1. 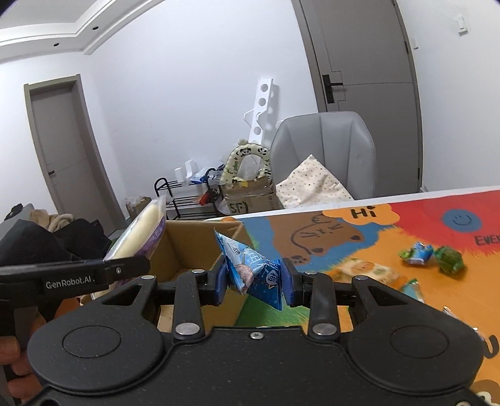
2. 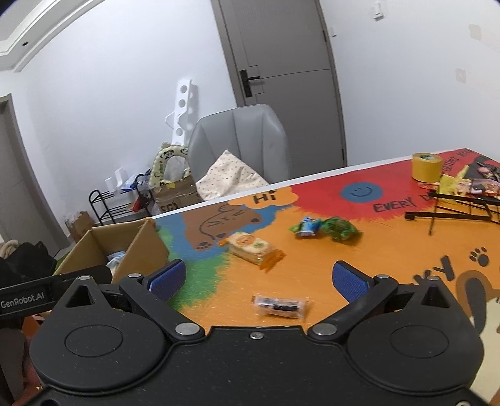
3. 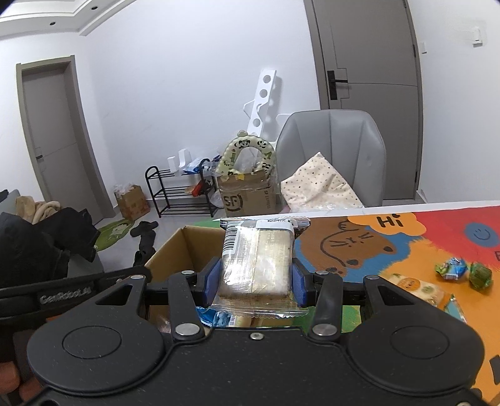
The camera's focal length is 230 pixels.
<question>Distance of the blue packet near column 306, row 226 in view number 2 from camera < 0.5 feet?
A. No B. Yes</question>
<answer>A</answer>
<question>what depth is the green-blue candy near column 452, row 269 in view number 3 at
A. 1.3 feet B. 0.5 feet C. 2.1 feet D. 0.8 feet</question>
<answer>D</answer>
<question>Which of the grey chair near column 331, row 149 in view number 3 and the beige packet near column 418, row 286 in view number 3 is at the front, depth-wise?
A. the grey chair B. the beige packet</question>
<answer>B</answer>
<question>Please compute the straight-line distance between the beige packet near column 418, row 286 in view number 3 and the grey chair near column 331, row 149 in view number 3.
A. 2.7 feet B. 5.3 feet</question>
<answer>A</answer>
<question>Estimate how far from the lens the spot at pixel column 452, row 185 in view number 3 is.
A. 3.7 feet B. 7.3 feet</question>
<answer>A</answer>
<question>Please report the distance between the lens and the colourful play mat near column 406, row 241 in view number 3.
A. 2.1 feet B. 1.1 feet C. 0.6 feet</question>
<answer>B</answer>
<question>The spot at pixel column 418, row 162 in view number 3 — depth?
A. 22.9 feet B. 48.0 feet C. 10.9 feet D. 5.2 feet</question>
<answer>D</answer>
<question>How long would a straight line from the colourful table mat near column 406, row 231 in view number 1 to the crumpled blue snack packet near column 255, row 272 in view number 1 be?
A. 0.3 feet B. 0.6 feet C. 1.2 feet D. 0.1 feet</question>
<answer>C</answer>
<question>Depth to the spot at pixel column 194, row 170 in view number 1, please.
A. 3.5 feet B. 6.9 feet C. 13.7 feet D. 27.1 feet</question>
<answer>B</answer>
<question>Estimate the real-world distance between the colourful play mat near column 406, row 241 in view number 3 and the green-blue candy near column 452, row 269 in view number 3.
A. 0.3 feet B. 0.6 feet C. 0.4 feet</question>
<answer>C</answer>
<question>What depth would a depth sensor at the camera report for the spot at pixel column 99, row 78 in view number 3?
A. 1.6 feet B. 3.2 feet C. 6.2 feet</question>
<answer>C</answer>
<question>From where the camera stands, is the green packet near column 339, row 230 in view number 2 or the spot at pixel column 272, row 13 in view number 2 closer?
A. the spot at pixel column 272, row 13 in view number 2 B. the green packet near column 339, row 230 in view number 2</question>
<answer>B</answer>
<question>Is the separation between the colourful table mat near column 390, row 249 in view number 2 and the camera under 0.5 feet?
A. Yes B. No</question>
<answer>B</answer>
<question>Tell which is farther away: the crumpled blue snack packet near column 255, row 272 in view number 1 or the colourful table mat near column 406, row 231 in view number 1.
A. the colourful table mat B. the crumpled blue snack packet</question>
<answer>A</answer>
